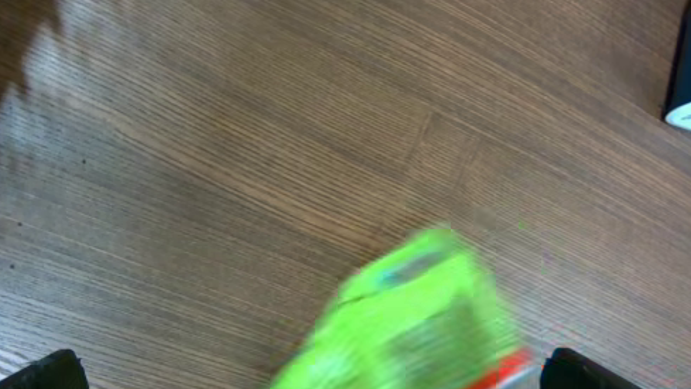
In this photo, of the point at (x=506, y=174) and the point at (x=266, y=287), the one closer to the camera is the point at (x=266, y=287).
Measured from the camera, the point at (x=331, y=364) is 10.5 inches away.
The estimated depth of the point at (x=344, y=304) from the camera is 10.7 inches.
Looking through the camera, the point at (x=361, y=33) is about 11.0 inches away.
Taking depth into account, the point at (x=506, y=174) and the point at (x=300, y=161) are 5.3 inches apart.
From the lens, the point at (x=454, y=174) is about 11.5 inches away.
